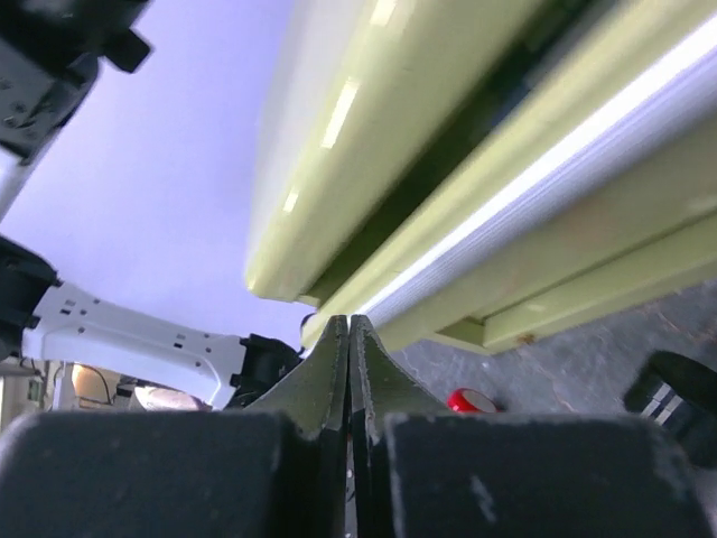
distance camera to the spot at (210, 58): 63 cm
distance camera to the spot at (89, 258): 75 cm
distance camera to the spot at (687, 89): 8 cm
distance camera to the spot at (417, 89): 13 cm
